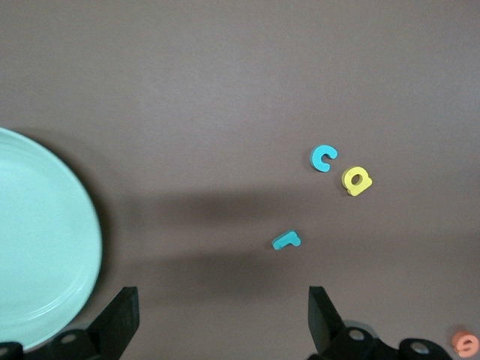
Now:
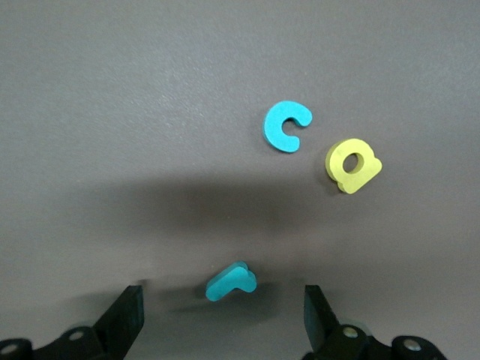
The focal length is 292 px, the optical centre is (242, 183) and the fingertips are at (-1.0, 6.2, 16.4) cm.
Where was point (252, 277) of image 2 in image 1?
[298, 238]
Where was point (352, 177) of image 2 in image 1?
[356, 187]
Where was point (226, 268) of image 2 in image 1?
[284, 232]
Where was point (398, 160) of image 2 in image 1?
[381, 179]
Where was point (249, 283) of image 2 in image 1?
[296, 241]
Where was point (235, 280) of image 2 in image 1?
[289, 239]
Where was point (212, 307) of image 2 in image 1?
[274, 253]
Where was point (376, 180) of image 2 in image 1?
[369, 189]
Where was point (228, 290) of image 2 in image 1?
[285, 244]
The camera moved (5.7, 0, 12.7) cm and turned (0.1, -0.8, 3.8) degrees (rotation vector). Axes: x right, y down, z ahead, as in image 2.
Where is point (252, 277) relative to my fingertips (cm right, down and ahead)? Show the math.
In image 1: (298, 238)
Lens distortion: small
With the camera's turn undone = (298, 238) rotated by (-0.1, 0.8, -3.8) degrees = (306, 235)
Disparity in x = 306 - 252 = 54 px
Pixels from centre = 306 - 242 = 64 px
Depth = (focal length × move right - pixels from centre × move ahead) / disparity = (292 × 5.7 - 64 × 12.7) / 54 = (1664.4 - 812.8) / 54 = 851.6 / 54 = 15.8 cm
Right of the camera = (x - centre x) × depth / focal length = (252 - 242) × 15.8 / 292 = 0.5 cm
Down from the camera = (y - centre y) × depth / focal length = (277 - 183) × 15.8 / 292 = 5.1 cm
Offset = (right, down, depth) - fingertips = (0.5, 5.1, 15.8) - (-1.0, 6.2, 16.4) = (1.5, -1.1, -0.6) cm
Is that point where the fingertips would close? maybe
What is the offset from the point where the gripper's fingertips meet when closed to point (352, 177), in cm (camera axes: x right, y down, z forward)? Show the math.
In image 1: (356, 187)
Lens distortion: small
With the camera's turn undone = (356, 187) rotated by (-0.1, 0.8, -3.8) degrees = (361, 180)
Disparity in x = 361 - 352 = 9 px, too small to triangulate
Depth ≈ 15.3 cm
Right of the camera = (x - centre x) × depth / focal length = (352 - 242) × 15.3 / 292 = 5.8 cm
Down from the camera = (y - centre y) × depth / focal length = (177 - 183) × 15.3 / 292 = -0.3 cm
Offset = (right, down, depth) - fingertips = (5.8, -0.3, 15.3) - (-1.0, 6.2, 16.4) = (6.8, -6.5, -1.1) cm
Is that point where the fingertips would close? no
